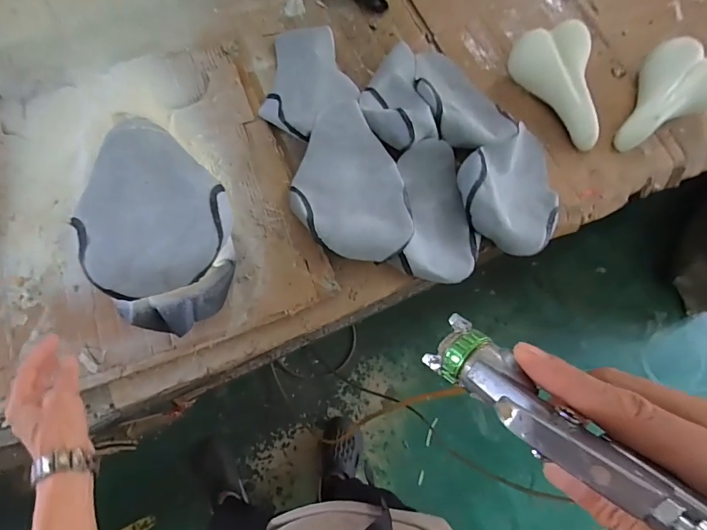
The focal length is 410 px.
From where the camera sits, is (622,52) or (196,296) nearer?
(196,296)

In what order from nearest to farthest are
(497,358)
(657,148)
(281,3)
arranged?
(497,358)
(281,3)
(657,148)

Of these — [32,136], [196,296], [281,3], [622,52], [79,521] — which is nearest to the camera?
[79,521]

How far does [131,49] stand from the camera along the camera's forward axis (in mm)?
827

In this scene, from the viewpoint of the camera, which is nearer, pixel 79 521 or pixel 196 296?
pixel 79 521

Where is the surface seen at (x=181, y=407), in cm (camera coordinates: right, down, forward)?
(-50.6, 41.9, 116.6)

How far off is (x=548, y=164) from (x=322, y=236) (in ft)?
1.840

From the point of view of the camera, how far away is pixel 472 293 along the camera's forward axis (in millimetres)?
1581

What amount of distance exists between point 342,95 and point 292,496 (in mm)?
1178

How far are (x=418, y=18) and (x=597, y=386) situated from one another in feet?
3.386

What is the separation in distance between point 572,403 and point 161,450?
1406mm

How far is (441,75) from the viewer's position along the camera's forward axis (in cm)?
93.4

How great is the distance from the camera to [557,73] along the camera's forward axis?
0.946 m

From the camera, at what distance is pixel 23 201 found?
0.657 meters

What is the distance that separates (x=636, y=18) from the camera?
3.780ft

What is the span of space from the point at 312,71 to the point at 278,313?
452 millimetres

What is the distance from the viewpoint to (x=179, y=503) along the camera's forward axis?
4.117 ft

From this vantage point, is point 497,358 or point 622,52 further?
point 622,52

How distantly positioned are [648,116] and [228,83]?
90.4cm

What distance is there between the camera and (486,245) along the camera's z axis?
2.690 feet

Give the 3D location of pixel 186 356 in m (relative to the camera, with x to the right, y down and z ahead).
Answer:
(-0.277, 0.150, 0.655)

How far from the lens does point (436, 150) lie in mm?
839

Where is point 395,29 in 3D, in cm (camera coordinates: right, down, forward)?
(9.2, -54.3, 97.0)
